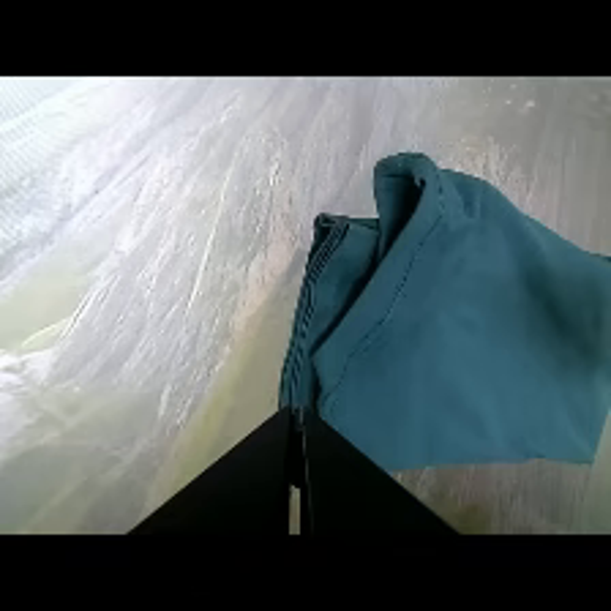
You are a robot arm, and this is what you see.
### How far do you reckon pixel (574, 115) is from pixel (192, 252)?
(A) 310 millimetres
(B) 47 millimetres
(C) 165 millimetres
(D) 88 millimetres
(A)

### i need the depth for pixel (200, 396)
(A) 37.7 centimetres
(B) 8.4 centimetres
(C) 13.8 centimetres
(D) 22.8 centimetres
(A)

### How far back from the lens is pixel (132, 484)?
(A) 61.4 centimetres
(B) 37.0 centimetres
(B)

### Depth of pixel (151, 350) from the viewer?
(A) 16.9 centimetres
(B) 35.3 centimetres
(B)

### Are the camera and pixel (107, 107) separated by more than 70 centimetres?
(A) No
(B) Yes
(A)

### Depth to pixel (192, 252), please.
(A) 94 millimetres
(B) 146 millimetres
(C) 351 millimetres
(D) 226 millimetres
(C)

